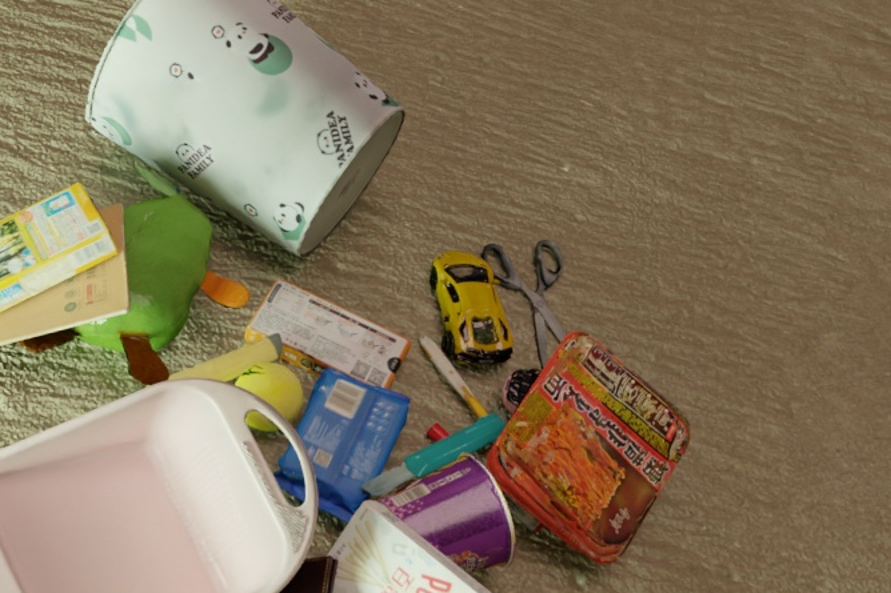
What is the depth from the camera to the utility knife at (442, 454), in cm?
115.6
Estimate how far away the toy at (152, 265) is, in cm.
117.4
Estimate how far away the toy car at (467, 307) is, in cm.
128.5
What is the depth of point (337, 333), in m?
1.215
